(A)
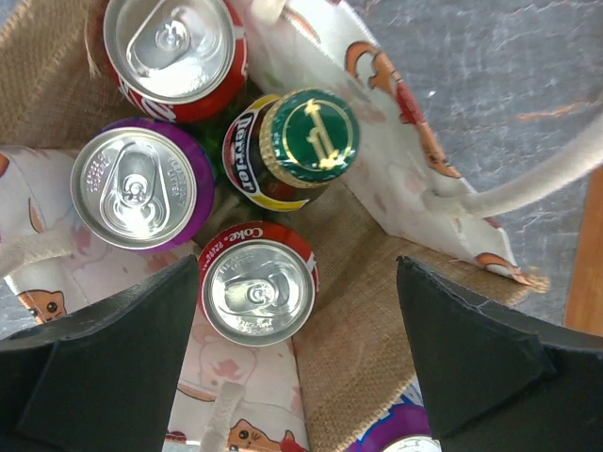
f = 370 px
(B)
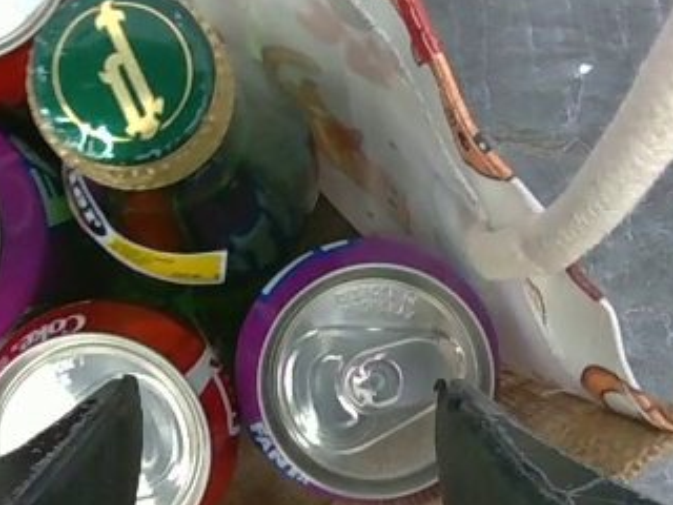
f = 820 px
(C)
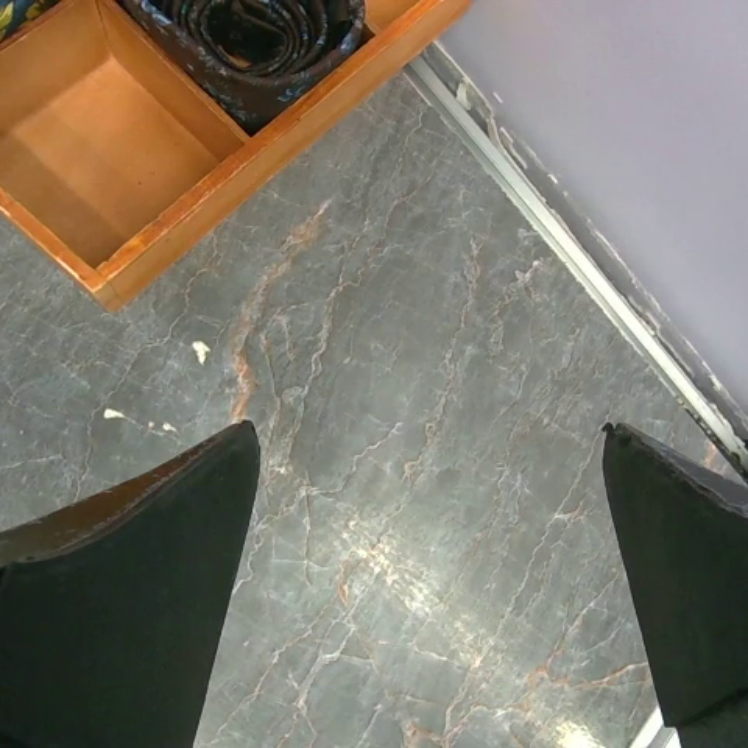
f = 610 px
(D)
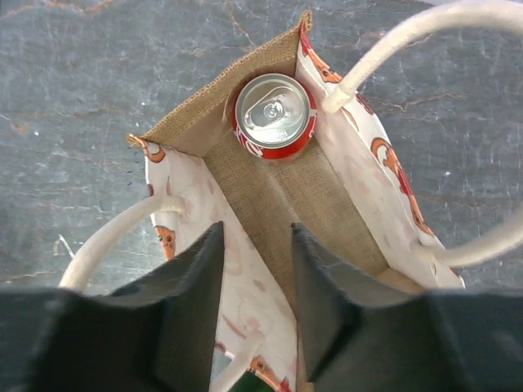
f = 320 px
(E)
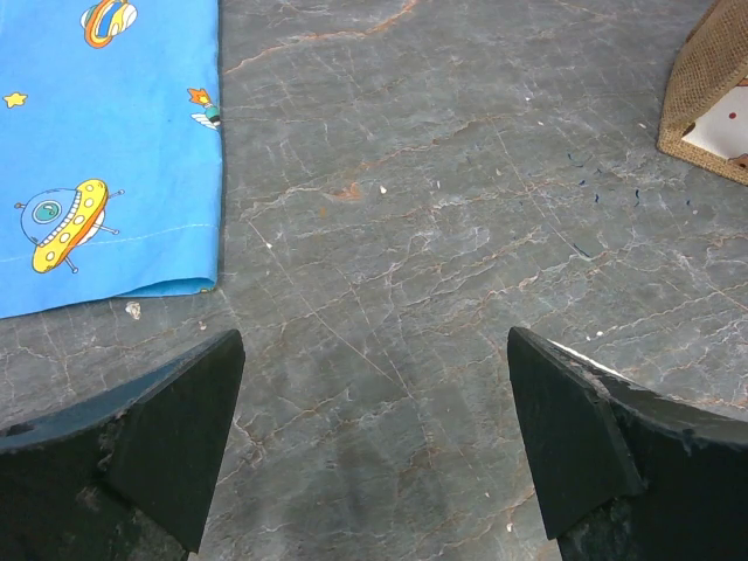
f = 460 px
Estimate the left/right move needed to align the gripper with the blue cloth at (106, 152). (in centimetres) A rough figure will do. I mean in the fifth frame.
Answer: 15 centimeters to the left
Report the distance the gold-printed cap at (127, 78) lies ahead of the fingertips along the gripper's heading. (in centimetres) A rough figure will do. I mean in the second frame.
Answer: approx. 1 centimeter
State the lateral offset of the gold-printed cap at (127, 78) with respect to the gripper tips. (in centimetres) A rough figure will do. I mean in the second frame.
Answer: 2 centimeters to the left
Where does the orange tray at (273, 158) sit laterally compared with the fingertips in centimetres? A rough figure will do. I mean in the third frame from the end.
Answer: 7 centimeters to the left
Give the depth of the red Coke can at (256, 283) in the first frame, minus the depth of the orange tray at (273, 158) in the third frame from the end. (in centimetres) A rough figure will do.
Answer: -11 centimeters
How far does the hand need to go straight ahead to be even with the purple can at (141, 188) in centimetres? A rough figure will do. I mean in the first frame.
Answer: approx. 3 centimeters
